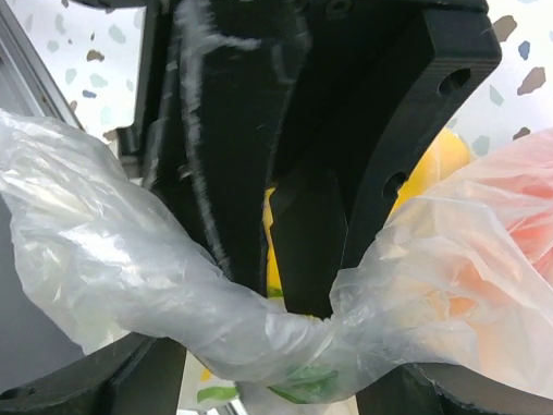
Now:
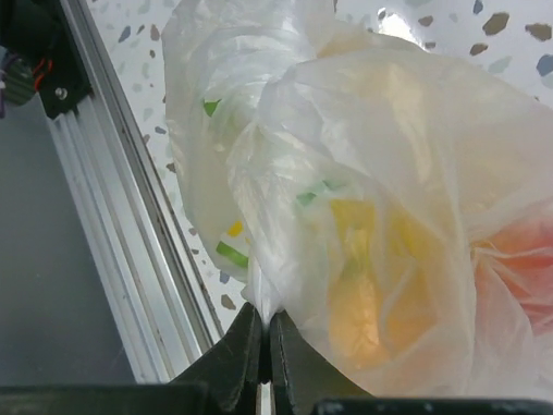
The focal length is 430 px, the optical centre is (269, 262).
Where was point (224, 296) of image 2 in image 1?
hidden
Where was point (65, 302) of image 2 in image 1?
[6, 304]
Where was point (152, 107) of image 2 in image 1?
[76, 67]
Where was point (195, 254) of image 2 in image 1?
hidden
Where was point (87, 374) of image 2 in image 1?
hidden
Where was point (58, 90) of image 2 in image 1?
out of view
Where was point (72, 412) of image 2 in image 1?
on the gripper
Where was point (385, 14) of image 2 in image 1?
out of view
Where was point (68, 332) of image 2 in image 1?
[15, 338]
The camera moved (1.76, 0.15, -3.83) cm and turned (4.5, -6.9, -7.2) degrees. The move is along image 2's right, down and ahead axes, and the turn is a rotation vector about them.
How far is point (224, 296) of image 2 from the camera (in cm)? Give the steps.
Same point in image 1: hidden, so can't triangulate
Depth ≈ 41.3 cm
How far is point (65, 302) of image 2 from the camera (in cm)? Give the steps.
Same point in image 1: (6, 304)
Lens distortion: small
Corrected for the turn = (6, 304) rotated by (-4.5, 6.9, 7.2) degrees = (66, 306)
Parallax in y = 306 - 302 = 4 px, too small to triangulate
Depth ≈ 50.1 cm
